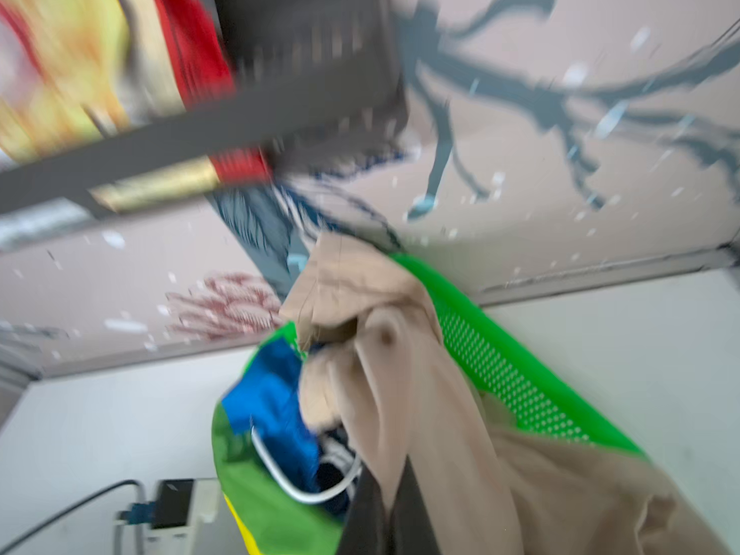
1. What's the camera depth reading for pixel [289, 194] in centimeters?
41.0cm
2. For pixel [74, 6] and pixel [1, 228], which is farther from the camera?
pixel [1, 228]
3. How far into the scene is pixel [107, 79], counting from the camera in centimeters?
18.0cm
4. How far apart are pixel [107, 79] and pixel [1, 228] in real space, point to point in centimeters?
13.2cm
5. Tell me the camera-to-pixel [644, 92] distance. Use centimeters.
30.4cm
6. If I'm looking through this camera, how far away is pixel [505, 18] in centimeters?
27.2cm
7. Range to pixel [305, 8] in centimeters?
21.7cm
